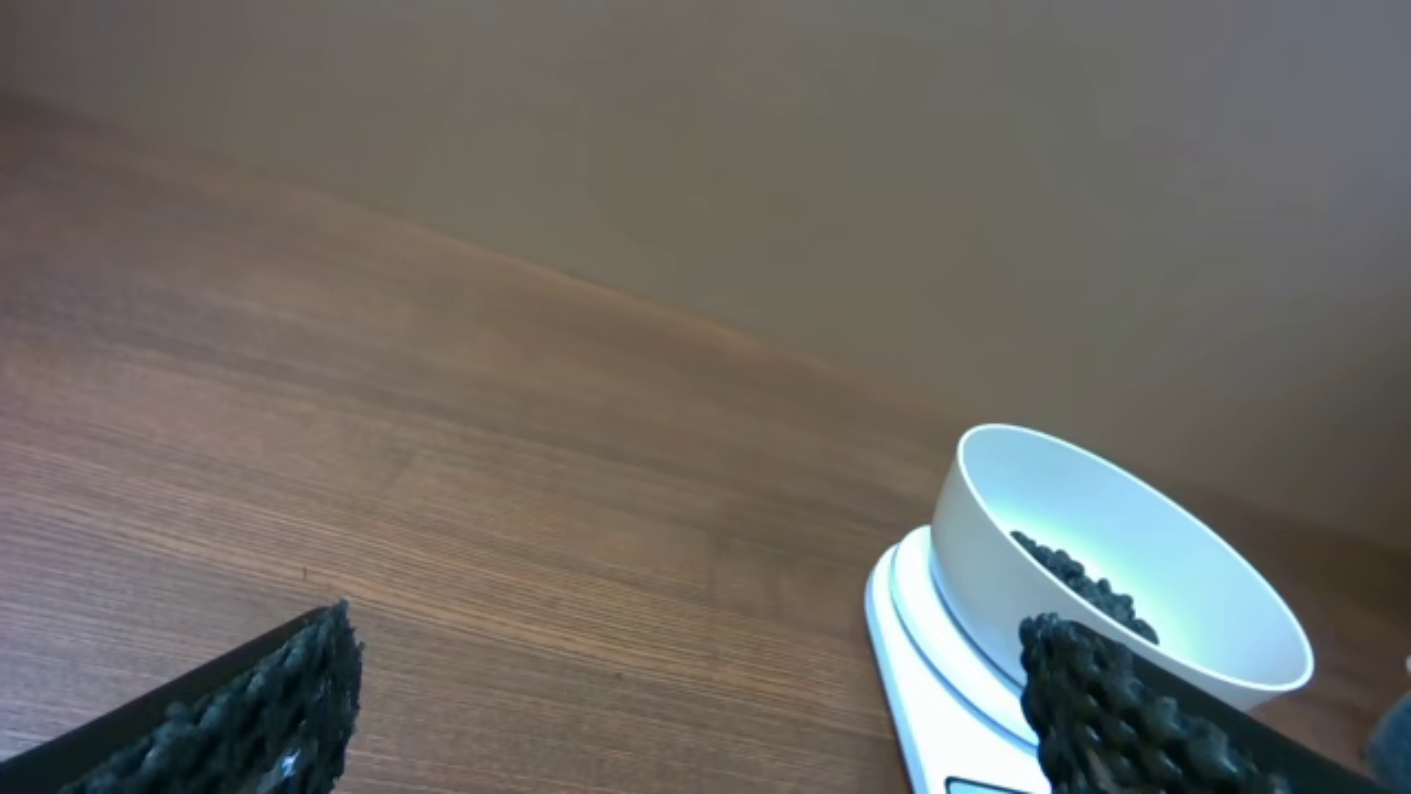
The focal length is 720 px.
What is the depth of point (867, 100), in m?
0.54
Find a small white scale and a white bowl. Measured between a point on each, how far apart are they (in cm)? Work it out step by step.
Small white scale: pixel (966, 739), depth ≈ 29.8 cm
White bowl: pixel (1030, 486), depth ≈ 40.3 cm
Offset in the image plane ≈ 11.9 cm
Depth offset = 40.3 - 29.8 = 10.5 cm
Total distance = √(offset in the image plane² + depth offset²) = √(11.9² + 10.5²) = 15.9 cm
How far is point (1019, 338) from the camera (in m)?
0.64
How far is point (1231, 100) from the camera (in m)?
0.54
